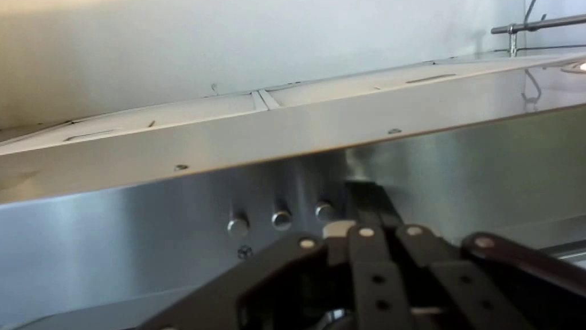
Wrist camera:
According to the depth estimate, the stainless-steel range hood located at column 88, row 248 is 166 millimetres from the camera.
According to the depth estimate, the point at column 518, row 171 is 182 millimetres from the camera.
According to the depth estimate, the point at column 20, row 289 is 167 millimetres from the camera.
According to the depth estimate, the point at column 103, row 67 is 606 millimetres from the camera.
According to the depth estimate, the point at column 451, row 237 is 186 millimetres from the camera.
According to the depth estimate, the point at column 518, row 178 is 183 millimetres from the camera.
